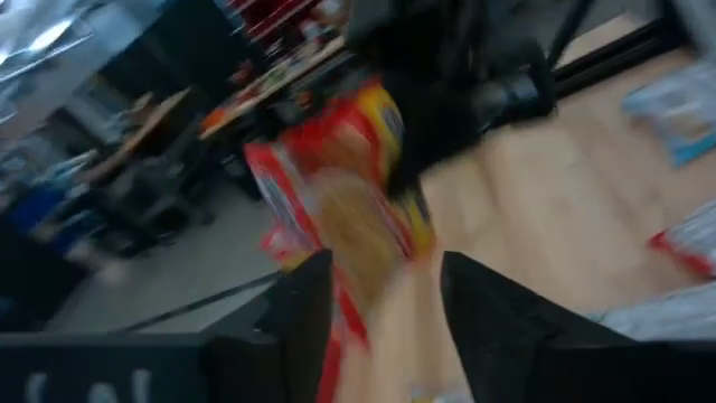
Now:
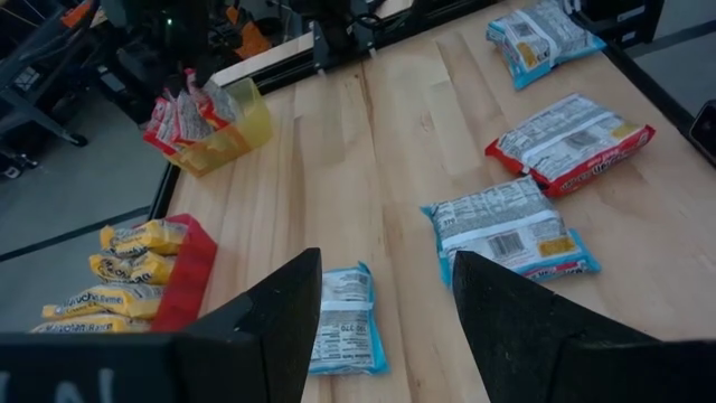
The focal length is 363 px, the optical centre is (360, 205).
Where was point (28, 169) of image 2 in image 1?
[167, 246]
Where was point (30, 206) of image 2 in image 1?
[168, 277]
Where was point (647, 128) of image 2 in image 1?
out of view
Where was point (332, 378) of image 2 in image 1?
out of view
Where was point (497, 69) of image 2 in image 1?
[642, 145]
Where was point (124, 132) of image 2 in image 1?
[242, 210]
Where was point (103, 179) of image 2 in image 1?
[224, 253]
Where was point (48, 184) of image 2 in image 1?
[182, 257]
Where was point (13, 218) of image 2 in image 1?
[156, 288]
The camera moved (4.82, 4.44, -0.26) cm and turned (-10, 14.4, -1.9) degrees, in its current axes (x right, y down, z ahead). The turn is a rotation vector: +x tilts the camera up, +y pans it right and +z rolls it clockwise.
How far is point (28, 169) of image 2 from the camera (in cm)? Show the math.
In image 1: (167, 246)
Lens distortion: small
With the camera's turn undone = (167, 246) rotated by (10, -14.4, 1.9) degrees = (29, 175)
Parallax in y = 175 - 169 = 6 px, too small to triangulate
Estimated depth ≈ 344.6 cm
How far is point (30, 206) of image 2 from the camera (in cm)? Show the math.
In image 1: (168, 277)
Lens distortion: small
With the camera's turn undone = (168, 277) rotated by (10, -14.4, 1.9) degrees = (34, 211)
Parallax in y = 211 - 206 = 5 px, too small to triangulate
Estimated depth ≈ 297.3 cm
